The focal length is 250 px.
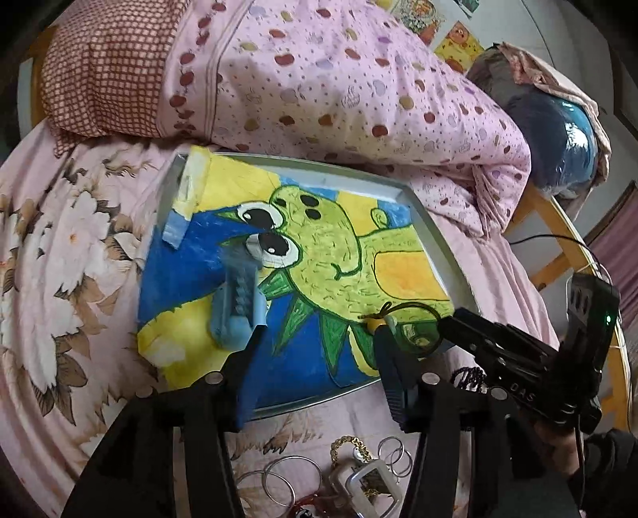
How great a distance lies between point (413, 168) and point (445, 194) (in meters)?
0.08

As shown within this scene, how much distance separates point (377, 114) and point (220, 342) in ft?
0.92

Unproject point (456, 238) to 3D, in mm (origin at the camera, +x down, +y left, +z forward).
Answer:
(-61, -270, 429)

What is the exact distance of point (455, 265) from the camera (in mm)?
317

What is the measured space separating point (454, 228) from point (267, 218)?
1.261 feet

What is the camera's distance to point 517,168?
13.67 inches

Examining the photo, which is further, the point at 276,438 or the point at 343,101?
the point at 343,101

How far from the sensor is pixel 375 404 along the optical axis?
0.19 meters

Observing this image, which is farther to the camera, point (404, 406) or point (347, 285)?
point (347, 285)

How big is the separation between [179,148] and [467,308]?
1.450ft

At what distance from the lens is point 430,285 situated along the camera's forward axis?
1.026 ft

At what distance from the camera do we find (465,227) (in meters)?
0.46

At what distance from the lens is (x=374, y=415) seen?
18.2 centimetres

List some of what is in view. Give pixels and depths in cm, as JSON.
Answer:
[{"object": "tray", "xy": [437, 243], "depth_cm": 34.0}, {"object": "quilt", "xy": [319, 72], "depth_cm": 19.1}]

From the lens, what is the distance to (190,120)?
0.21 m

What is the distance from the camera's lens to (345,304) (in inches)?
9.31

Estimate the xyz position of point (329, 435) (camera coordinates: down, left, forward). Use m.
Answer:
(0.129, -0.007, 0.158)

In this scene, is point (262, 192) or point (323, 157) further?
point (323, 157)
